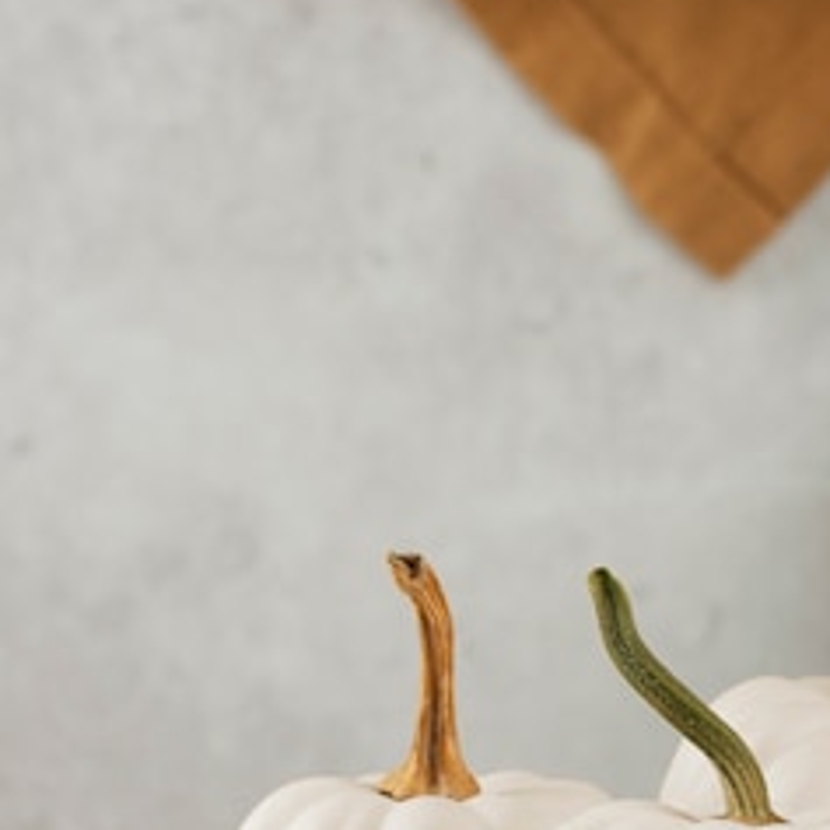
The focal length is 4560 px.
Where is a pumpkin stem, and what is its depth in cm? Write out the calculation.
Position in the image: (681, 705)
Opposite edges: (590, 579), (775, 824)
Apparent size = √((775 − 590)² + (824 − 579)²) = 307 px
Physical size ≈ 6.0 cm
Depth = focal length × physical size ÷ apparent size = 4560 × 6.0 ÷ 307 = 89.1 cm
